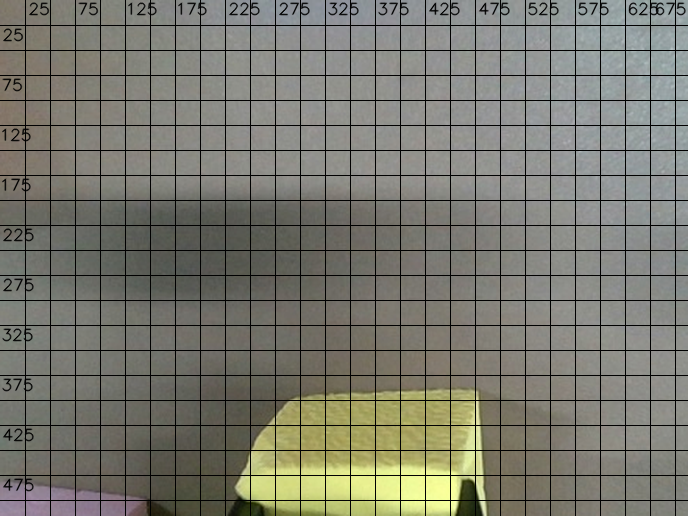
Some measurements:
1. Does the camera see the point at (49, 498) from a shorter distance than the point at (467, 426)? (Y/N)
N
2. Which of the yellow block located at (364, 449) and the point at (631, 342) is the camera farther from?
The point at (631, 342)
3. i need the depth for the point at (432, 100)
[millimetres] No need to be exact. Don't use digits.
One hundred seventy-one millimetres
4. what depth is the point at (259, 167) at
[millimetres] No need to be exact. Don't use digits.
One hundred eighty-six millimetres
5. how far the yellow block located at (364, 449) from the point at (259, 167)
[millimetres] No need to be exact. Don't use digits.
Ninety-one millimetres
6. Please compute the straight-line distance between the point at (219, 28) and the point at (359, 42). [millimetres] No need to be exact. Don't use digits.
Forty-two millimetres
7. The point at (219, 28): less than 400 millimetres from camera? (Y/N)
Y
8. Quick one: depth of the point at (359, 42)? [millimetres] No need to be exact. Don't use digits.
One hundred seventy-four millimetres
